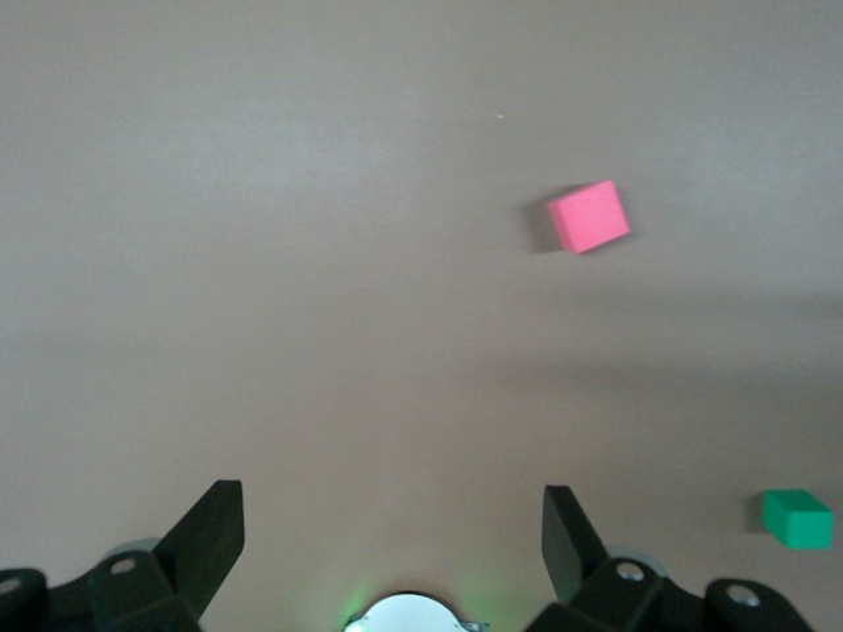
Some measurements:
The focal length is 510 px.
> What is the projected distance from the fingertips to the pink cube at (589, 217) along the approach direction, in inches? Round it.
Estimated 15 in.
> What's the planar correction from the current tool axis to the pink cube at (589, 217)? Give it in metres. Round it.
You'd move 0.18 m to the right and 0.14 m up.
